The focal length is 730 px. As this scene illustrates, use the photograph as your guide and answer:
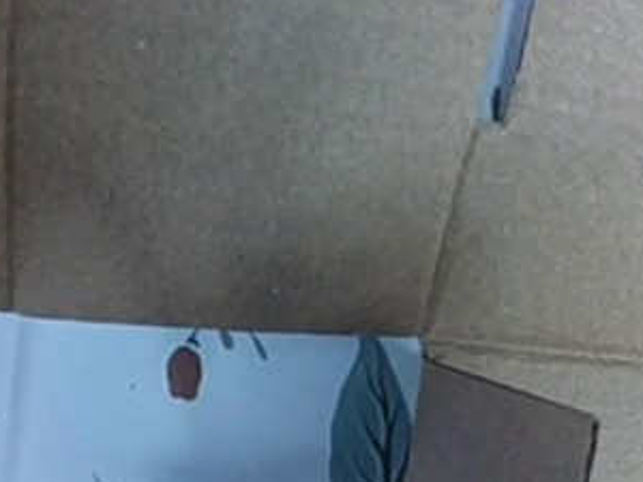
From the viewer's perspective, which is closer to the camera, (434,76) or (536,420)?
(536,420)

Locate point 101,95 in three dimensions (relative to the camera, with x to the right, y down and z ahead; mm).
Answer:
(-29, -19, 93)

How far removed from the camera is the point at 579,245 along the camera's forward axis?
102 mm

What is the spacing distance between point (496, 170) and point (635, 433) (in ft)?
0.161

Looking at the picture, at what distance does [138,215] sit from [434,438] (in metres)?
0.051

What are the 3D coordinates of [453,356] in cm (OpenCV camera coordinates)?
(2.0, 1.7, 10.7)

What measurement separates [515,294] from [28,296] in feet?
0.239

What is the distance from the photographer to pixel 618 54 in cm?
9.4

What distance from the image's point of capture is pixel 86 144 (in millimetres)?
95

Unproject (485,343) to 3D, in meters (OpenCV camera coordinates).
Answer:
(0.024, 0.015, 0.106)

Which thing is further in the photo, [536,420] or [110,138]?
[110,138]

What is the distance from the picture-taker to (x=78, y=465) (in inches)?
4.23

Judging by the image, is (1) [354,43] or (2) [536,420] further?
(1) [354,43]

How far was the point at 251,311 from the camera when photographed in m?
0.106

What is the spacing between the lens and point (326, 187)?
9.8cm

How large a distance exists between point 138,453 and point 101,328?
2.0 cm

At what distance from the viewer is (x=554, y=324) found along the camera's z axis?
10.5cm

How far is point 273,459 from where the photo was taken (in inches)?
4.29

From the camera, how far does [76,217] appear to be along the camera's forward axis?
3.85 inches

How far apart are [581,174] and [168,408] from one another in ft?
0.231

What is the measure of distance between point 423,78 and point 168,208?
0.126 ft
